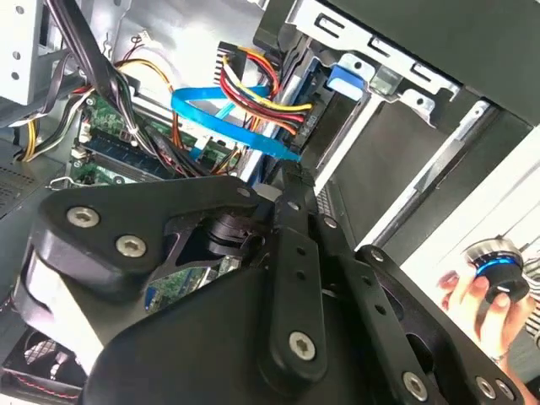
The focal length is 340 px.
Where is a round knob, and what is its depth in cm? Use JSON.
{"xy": [493, 257], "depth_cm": 39.0}
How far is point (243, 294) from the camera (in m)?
0.078
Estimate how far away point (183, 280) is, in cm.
42.9
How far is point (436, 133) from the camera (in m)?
0.198
